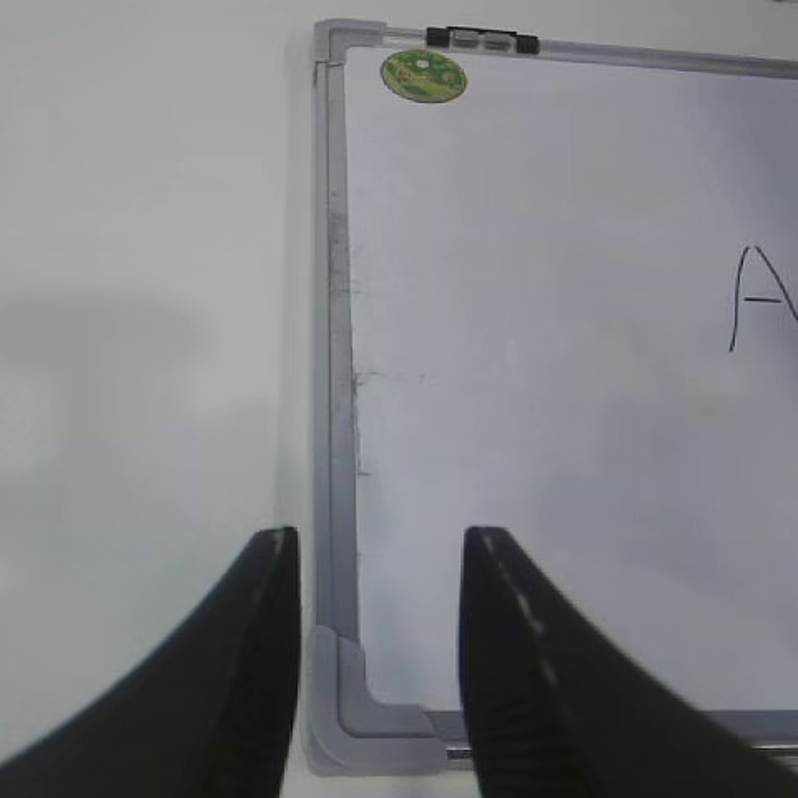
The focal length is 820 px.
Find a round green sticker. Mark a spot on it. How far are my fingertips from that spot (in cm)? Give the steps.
Where the fingertips would meet: at (381, 586), depth ≈ 12.0 cm
Round green sticker: at (423, 75), depth ≈ 47.8 cm
Forward = object depth - fingertip depth = 47.8 - 12.0 = 35.8 cm
Right of the fingertips ≈ 3.1 cm
Down from the fingertips ≈ -20.4 cm
Total distance = √(forward² + right² + down²) = √(35.8² + 3.1² + (-20.4)²) = 41.3 cm
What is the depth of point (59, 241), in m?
0.38
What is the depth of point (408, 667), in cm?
27.5
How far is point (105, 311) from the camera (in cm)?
35.9
